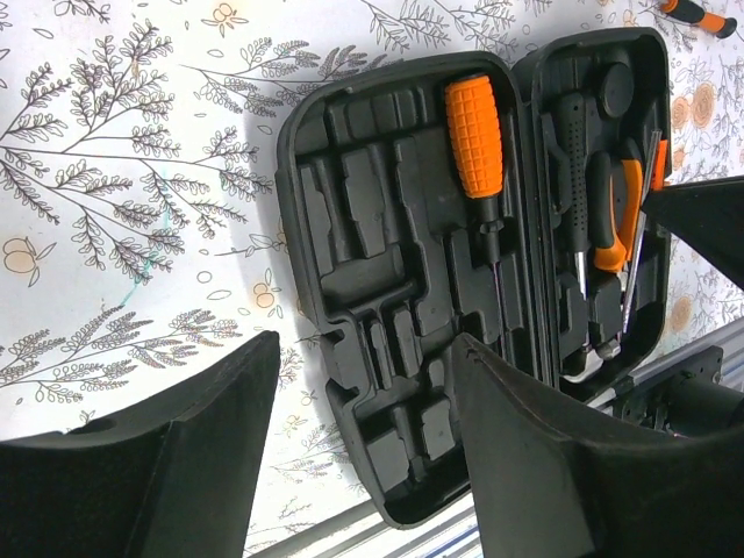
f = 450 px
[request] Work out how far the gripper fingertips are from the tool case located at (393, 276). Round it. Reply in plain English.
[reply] From the fingertips, the distance to the tool case comes to 11 centimetres.
